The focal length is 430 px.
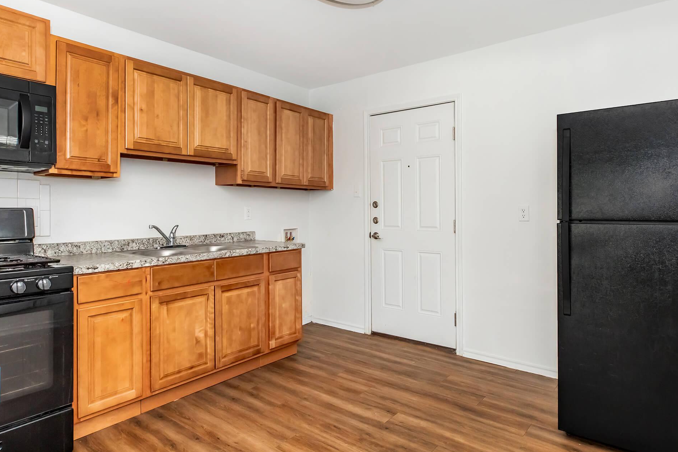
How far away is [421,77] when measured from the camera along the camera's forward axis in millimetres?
3858

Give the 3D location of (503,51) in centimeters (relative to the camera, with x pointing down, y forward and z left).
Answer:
(-135, 344, -126)

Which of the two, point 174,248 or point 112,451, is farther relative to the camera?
point 174,248

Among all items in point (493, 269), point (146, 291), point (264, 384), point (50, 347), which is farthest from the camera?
point (493, 269)

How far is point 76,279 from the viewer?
2.10 metres

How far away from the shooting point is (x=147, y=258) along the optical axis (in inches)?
95.3

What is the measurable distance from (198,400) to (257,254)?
1.05 m

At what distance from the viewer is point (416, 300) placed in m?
3.98

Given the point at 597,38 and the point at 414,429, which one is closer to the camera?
the point at 414,429

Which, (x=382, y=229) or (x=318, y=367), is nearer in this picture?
(x=318, y=367)

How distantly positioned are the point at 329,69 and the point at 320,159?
2.78 feet

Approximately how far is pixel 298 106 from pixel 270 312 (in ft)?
6.07

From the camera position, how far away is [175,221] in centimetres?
330

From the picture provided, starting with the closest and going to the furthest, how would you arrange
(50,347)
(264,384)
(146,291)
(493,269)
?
(50,347) < (146,291) < (264,384) < (493,269)

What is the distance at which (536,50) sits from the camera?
3.30 metres

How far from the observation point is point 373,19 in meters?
2.92

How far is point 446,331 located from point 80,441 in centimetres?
280

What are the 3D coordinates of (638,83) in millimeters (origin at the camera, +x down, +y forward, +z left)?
(-919, 2943, -1911)

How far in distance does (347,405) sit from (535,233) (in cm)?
184

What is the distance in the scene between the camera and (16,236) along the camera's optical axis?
2.18 meters

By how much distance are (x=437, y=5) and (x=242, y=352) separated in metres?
2.67

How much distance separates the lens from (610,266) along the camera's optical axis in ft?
7.46

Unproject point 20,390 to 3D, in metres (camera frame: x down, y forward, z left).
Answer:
(0.74, 1.85, 1.43)
